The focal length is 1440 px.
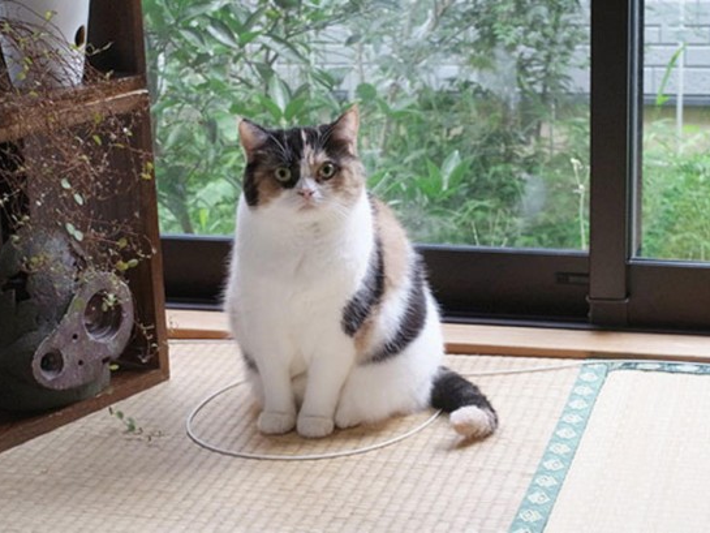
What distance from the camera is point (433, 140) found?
2.89 meters

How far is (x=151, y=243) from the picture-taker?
259cm

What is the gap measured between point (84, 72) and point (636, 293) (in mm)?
1136

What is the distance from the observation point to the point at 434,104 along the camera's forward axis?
2873 millimetres

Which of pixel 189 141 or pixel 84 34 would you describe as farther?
pixel 189 141

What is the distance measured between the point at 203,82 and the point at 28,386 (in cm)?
85

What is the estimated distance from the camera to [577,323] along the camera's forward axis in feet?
9.34

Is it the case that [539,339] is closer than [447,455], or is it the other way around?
[447,455]

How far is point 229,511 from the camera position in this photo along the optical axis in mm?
2125

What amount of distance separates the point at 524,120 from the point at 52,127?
976 millimetres

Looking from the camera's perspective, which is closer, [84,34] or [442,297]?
[84,34]

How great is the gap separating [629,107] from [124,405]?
1.08 metres

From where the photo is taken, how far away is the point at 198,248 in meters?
3.05

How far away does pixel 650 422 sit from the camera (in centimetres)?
235

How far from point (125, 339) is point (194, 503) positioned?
48cm

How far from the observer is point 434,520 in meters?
2.07

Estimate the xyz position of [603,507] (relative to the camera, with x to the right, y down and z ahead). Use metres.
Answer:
(0.36, 0.34, 2.07)

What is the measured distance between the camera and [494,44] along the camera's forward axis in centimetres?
280

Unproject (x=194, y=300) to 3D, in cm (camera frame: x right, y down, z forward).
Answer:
(-34, 7, 308)

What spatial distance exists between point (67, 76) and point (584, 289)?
1.11 metres

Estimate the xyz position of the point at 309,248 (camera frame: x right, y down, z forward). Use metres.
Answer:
(-0.07, -0.03, 2.33)
